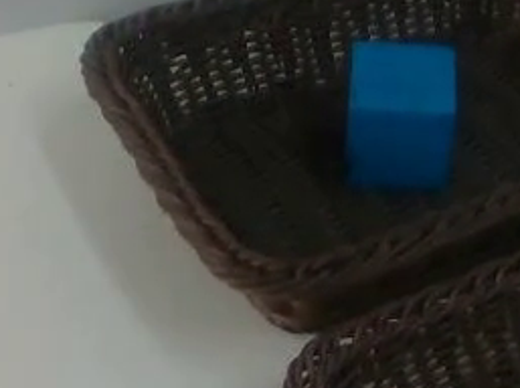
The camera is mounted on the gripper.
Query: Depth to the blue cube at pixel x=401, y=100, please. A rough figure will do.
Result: Around 56 cm.
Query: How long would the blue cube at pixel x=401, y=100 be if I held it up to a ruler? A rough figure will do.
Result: close to 7 cm
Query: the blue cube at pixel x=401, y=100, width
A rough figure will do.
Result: Maybe 5 cm.
